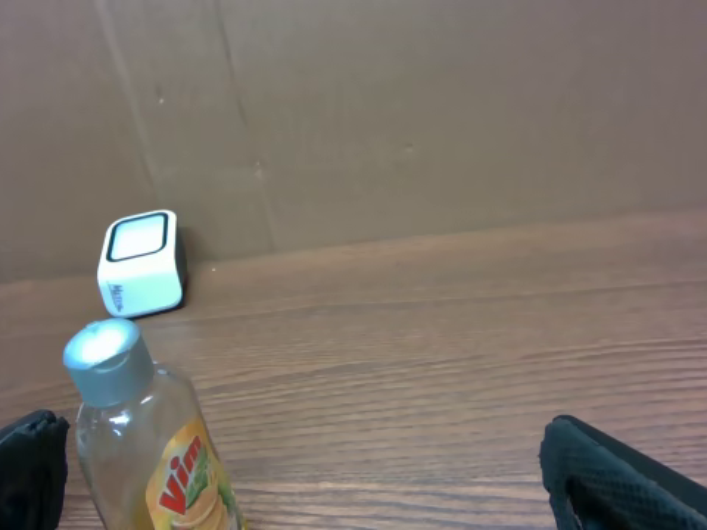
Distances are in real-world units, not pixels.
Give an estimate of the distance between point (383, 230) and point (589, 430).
~54.8 cm
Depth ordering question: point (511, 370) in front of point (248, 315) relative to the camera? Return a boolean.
True
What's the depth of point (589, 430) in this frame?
Estimated at 8.7 cm.
